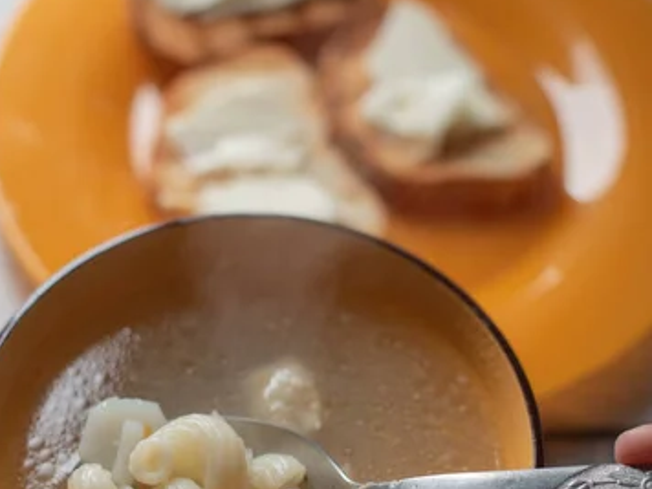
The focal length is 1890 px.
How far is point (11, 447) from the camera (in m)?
0.452
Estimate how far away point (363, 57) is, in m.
0.670
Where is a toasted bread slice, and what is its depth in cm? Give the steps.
Pixel: (251, 173)
Opposite edges: (132, 123), (376, 193)
Span in the image = sqrt((376 - 132)^2 + (193 - 123)^2) = 254 px
Physical span: about 8.4 cm
Distance from the camera = focal length * physical span / span in the image = 1890 * 8.4 / 254 = 62.5 cm
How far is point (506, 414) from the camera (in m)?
0.457
